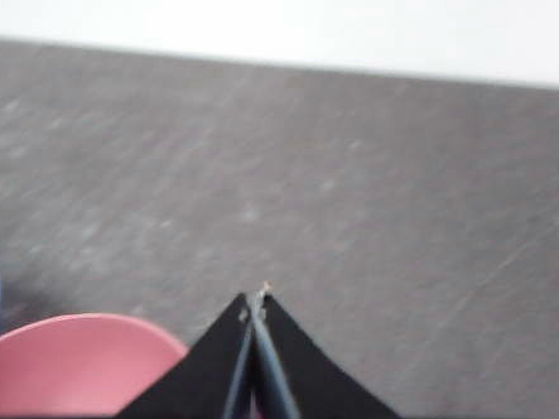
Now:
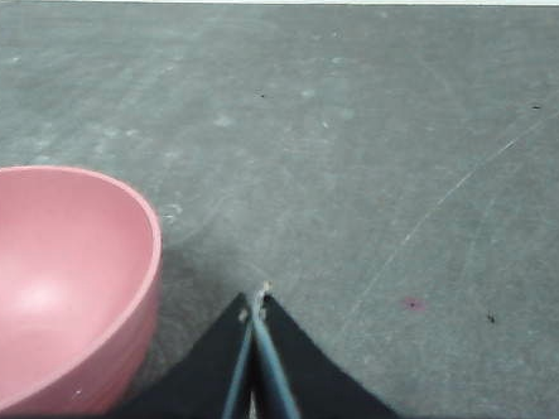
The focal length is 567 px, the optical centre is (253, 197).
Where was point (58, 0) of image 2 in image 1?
[93, 47]
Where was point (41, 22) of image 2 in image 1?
[77, 75]
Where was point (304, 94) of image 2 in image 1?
[324, 185]
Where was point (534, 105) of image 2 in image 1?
[535, 216]
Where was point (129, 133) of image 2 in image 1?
[165, 224]
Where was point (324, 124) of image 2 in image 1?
[341, 225]
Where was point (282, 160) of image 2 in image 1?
[302, 267]
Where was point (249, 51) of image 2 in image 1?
[274, 127]
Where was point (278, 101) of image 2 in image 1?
[300, 193]
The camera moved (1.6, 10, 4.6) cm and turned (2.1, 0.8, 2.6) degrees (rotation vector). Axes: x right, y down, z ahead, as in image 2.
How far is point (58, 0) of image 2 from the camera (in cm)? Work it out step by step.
Same point in image 1: (93, 47)
Lens distortion: small
Without the rotation = (93, 47) rotated by (-2.1, -0.8, -2.6) degrees = (80, 76)
Parallax in y = 76 - 0 = 76 px
Pixels from centre = 76 - 197 = -121 px
Depth = (focal length * move down - pixels from centre * move ahead) / parallax = (567 * 10 - (-121) * 4.6) / 76 = (5670 - (-556.6)) / 76 = 6226.6 / 76 = 81.9 cm
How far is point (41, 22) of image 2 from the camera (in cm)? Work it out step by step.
Same point in image 1: (77, 75)
Lens distortion: small
Without the rotation = (77, 75) rotated by (-2.1, -0.8, -2.6) degrees = (65, 104)
Parallax in y = 104 - 22 = 82 px
Pixels from centre = 104 - 197 = -93 px
Depth = (focal length * move down - pixels from centre * move ahead) / parallax = (567 * 10 - (-93) * 4.6) / 82 = (5670 - (-427.8)) / 82 = 6097.8 / 82 = 74.4 cm
